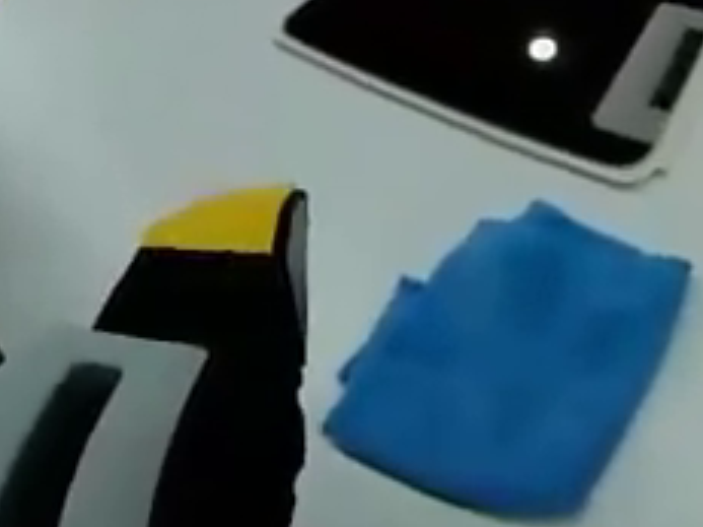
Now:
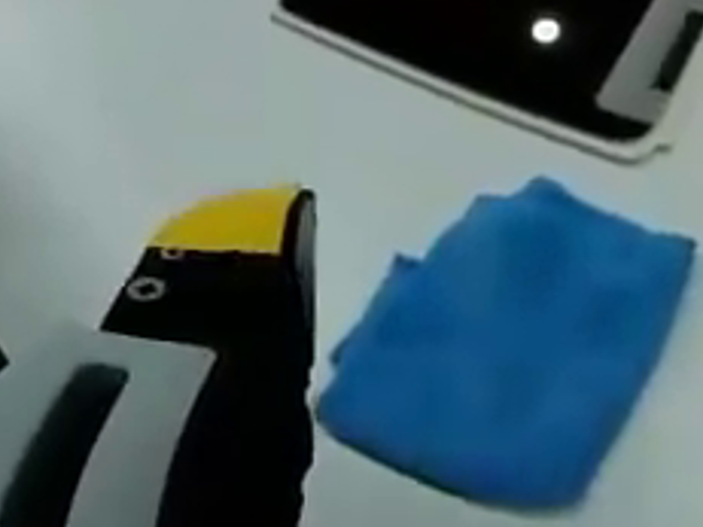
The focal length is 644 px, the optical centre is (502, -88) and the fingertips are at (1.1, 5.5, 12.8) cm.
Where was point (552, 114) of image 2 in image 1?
[550, 140]
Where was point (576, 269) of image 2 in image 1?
[575, 292]
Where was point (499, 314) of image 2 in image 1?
[500, 335]
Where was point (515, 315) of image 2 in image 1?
[517, 337]
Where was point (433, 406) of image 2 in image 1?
[438, 424]
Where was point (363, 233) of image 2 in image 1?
[371, 259]
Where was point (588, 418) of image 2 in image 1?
[588, 436]
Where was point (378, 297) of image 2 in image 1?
[384, 319]
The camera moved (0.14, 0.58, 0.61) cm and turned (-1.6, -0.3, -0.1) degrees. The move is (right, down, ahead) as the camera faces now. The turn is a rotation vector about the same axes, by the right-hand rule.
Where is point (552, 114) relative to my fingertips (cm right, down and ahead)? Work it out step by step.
Match in image 1: (550, 140)
Lens distortion: small
With the camera's turn undone = (550, 140) rotated by (1.6, 0.3, 0.1) degrees = (553, 120)
Parallax in y = 120 − 114 = 6 px, too small to triangulate
Depth ≈ 28.0 cm
Right of the camera ≈ 2.2 cm
Down from the camera ≈ 9.1 cm
From the fingertips = (right, down, depth) − fingertips = (2.2, 9.1, 28.0) − (1.1, 5.5, 12.8) = (1.1, 3.6, 15.2) cm
Would the fingertips close on that exact spot? no
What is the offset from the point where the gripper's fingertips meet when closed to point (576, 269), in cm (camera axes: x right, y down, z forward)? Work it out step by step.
Match in image 1: (575, 292)
Lens distortion: too large to triangulate
Depth ≈ 20.3 cm
Right of the camera ≈ 2.6 cm
Down from the camera ≈ 12.7 cm
From the fingertips = (right, down, depth) − fingertips = (2.6, 12.7, 20.3) − (1.1, 5.5, 12.8) = (1.5, 7.2, 7.5) cm
Would the fingertips close on that exact spot? no
